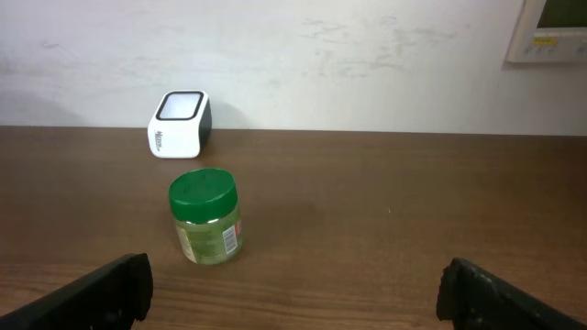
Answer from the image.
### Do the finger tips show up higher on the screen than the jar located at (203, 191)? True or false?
false

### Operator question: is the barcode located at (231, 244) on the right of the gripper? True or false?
false

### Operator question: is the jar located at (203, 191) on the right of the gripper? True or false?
false

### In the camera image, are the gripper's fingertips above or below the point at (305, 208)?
below

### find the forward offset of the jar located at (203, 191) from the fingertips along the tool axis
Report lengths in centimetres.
18.0 centimetres

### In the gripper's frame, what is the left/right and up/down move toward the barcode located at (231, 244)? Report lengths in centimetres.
6.3 centimetres left / 13.5 centimetres down

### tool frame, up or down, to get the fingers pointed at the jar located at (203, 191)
down

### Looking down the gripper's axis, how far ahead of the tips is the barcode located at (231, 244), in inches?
7.0 inches

